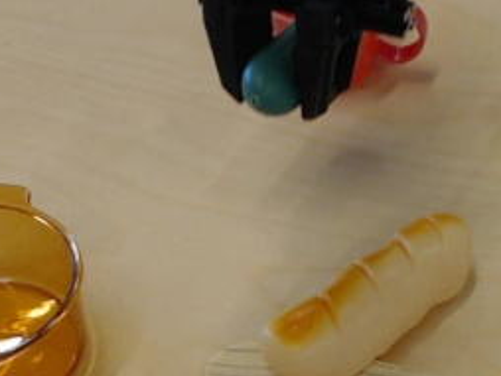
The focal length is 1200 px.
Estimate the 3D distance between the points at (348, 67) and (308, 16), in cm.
4.1
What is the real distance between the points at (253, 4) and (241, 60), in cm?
2.3
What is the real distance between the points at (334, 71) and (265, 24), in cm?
4.7
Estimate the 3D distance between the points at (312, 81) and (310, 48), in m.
0.014
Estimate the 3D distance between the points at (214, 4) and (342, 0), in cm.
5.0
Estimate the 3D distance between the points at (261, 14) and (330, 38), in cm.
4.8
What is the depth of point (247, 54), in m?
0.459
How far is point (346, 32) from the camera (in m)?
0.428
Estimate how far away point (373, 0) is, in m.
0.420
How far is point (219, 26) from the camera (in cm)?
44.3
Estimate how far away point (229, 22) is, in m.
0.439
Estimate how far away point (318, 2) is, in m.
0.416
